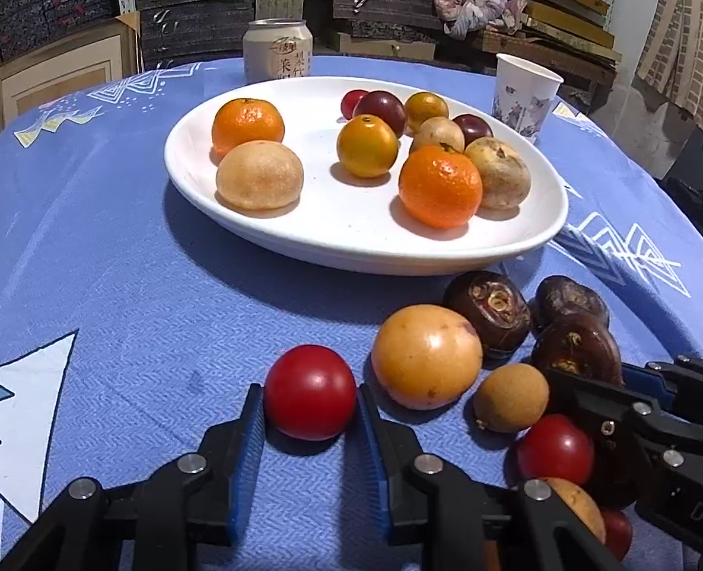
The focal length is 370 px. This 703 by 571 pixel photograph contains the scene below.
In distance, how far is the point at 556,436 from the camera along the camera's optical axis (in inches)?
4.02

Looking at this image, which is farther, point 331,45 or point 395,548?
point 331,45

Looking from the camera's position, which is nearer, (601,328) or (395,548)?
(395,548)

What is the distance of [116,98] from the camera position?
34.6cm

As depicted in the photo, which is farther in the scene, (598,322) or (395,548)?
(598,322)

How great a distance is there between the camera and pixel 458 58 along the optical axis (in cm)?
116.0

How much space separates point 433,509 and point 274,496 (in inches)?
2.42

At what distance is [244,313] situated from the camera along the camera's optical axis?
15.3 centimetres

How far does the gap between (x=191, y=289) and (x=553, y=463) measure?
0.166 meters

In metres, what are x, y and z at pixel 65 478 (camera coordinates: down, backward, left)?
(0.072, -0.090, 0.104)

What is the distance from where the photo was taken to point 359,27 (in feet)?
3.377

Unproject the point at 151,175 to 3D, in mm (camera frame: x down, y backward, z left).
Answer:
(-81, -224, 139)

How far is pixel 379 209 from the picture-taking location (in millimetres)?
203

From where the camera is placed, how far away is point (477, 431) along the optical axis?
12.7 centimetres

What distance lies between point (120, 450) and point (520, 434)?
15.4 centimetres

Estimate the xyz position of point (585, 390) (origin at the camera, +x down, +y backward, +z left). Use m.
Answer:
(0.036, -0.110, -0.087)

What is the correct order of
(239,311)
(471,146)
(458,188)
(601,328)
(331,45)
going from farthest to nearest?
(331,45), (471,146), (458,188), (239,311), (601,328)

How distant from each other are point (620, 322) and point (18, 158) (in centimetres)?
54.2

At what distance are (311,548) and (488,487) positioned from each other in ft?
0.197

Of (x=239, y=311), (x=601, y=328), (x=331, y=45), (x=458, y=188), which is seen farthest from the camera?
(x=331, y=45)

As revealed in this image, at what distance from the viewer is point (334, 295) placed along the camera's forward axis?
0.539ft

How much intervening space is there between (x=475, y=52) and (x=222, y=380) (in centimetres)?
142.7

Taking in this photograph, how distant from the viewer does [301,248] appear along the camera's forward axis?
138 millimetres
